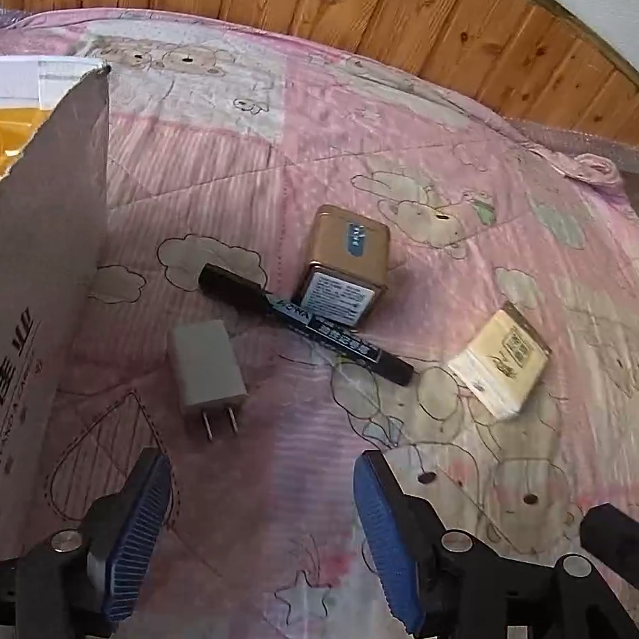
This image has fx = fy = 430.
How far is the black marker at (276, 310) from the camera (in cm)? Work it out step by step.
Actual size ~ 13.5 cm
Edges: (200, 274), (412, 374)
Size in the image = sqrt((412 - 200)**2 + (374 - 274)**2) = 234 px
Depth = focal length * actual size / size in the image = 430 * 13.5 / 234 = 24.8 cm
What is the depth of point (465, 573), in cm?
6.6
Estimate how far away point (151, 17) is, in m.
0.40
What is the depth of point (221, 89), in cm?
36.5
